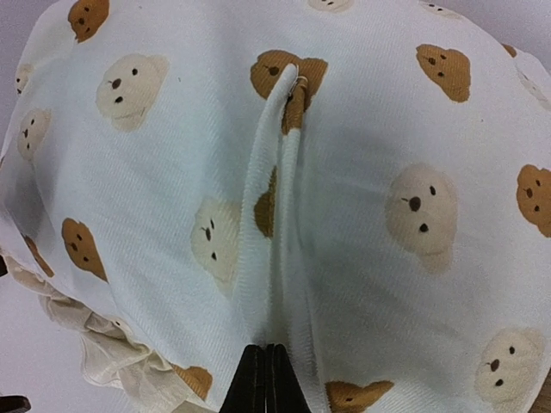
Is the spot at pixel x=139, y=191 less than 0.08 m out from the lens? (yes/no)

No

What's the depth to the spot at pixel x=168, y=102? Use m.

0.114 m

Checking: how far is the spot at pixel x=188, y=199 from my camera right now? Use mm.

112 mm

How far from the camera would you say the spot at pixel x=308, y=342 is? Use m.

0.093 m

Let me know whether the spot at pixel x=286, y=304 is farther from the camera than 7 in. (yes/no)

No

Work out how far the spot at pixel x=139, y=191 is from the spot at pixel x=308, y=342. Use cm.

8.7 cm

